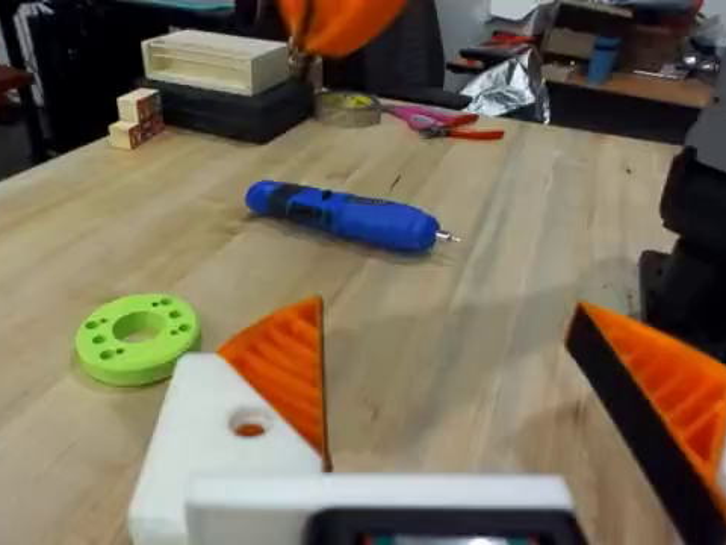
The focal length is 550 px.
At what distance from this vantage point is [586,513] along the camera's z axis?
32.6cm

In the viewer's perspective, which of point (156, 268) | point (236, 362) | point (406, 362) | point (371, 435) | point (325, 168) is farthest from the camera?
point (325, 168)

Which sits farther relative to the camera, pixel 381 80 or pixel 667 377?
pixel 381 80

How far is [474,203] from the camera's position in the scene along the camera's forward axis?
0.66 m

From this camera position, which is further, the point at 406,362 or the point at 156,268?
the point at 156,268

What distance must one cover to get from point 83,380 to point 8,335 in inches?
3.47

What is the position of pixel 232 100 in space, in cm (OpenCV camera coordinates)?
(-18.1, -23.7, 74.9)

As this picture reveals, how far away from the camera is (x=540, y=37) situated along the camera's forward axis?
77.28 inches

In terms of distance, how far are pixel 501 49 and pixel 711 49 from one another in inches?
27.51

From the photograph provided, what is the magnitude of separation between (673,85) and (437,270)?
63.28 inches

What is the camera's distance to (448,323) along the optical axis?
1.531 ft

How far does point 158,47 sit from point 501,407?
2.296ft

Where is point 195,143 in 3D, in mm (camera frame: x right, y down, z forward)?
(-237, -183, 765)

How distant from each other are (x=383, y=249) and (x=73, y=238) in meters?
0.31

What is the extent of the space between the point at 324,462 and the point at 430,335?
328 mm

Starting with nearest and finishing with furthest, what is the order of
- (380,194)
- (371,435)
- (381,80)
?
(371,435)
(380,194)
(381,80)

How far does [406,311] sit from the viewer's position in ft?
1.56

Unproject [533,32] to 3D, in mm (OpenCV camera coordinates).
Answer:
(591, -839, 1993)

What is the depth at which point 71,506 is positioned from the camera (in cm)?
29.5

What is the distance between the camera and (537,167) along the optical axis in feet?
2.54

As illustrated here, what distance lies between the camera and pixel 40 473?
310 millimetres

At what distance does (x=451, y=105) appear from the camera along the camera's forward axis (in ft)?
4.08

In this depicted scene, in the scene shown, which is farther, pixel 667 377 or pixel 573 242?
pixel 573 242
